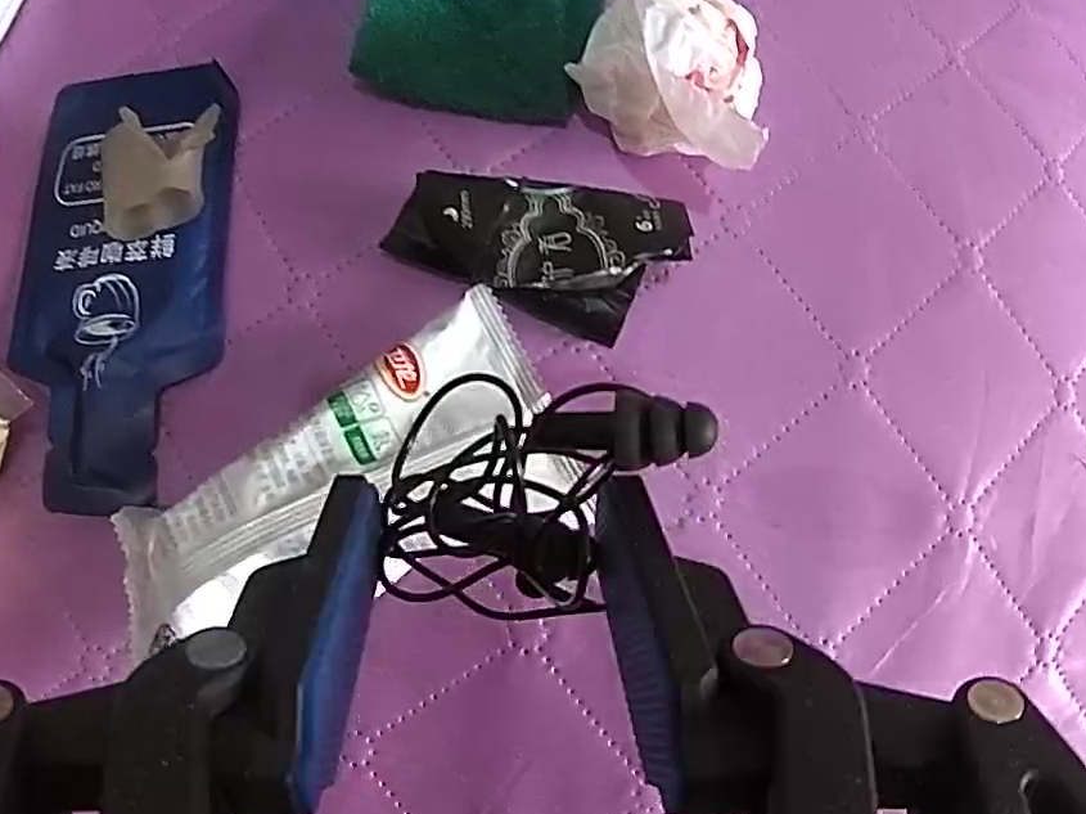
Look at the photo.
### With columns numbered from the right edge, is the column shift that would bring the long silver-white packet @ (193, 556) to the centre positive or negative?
negative

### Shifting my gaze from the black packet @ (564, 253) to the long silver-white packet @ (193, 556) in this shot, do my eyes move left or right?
left

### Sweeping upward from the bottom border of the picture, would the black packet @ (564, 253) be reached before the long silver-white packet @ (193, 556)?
no

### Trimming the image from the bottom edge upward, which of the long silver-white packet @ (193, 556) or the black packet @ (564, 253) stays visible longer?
the black packet

